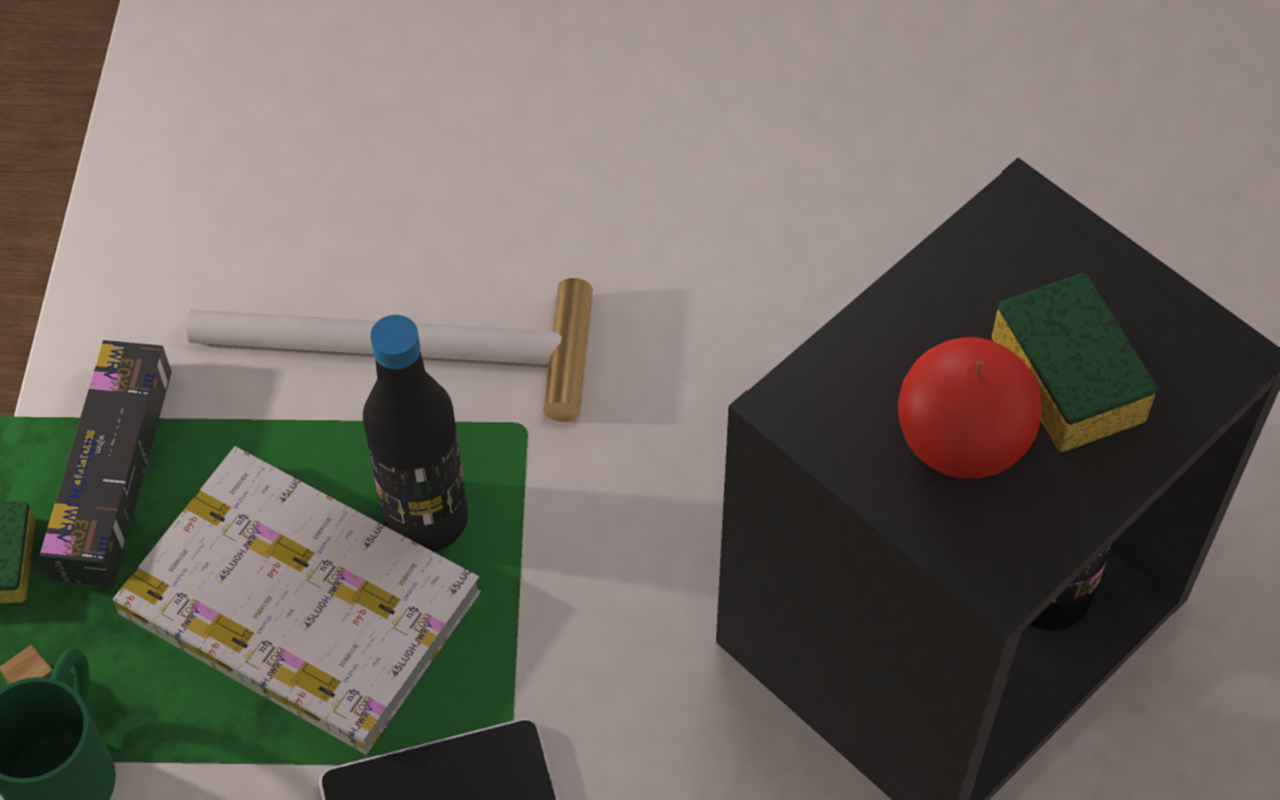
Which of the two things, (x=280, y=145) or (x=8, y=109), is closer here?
(x=280, y=145)

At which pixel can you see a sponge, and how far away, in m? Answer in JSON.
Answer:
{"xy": [1076, 361], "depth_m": 1.256}

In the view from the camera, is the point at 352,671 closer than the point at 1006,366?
No

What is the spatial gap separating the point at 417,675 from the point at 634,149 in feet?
1.576

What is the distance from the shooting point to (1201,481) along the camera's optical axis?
142.3 centimetres

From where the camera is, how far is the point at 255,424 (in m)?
1.638

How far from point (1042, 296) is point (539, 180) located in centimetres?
57.9

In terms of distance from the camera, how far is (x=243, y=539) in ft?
5.120

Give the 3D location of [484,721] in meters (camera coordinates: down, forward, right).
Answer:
(0.217, 1.511, -0.105)

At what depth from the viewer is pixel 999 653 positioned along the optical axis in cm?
122.2

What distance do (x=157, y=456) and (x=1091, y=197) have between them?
0.738 meters

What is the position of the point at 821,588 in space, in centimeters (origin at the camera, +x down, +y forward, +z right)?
(11.3, 134.8, 10.9)

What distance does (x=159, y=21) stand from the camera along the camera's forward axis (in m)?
1.847

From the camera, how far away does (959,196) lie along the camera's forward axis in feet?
5.729

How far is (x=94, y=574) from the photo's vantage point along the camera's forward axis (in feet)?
5.095

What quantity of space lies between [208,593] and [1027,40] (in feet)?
2.630

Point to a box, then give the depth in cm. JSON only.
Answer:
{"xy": [106, 464], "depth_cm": 157.7}

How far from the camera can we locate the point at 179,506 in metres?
1.601

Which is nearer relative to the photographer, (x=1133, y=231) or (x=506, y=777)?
(x=506, y=777)
